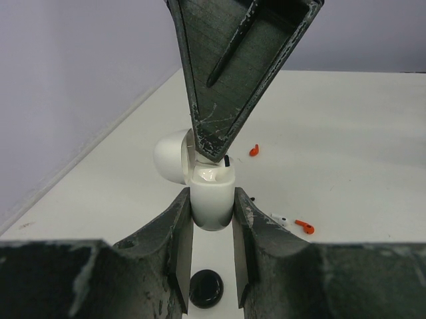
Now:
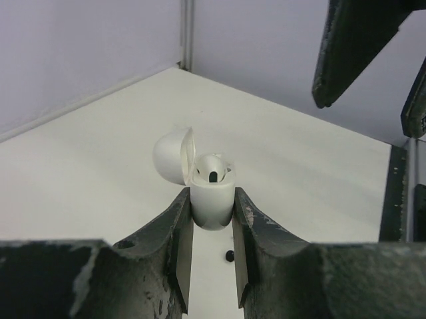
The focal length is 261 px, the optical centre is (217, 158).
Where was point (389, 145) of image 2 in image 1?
[425, 74]
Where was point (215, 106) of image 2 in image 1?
hidden
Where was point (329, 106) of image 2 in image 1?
moved
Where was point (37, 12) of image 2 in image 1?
[48, 64]
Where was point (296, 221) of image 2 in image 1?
[333, 183]
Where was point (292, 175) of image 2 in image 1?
[320, 139]
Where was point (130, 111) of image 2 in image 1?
[152, 124]
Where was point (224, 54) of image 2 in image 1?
hidden
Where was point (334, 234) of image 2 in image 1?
[376, 187]
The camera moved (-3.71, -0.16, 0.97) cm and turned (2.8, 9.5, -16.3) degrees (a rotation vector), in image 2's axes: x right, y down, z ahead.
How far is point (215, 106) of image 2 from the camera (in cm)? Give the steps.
Same point in image 1: hidden, so can't triangulate
Depth by eye ≈ 71.1 cm
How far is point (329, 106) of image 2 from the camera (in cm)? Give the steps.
Same point in image 1: it moved, so can't triangulate
Depth by eye ≈ 12.8 cm
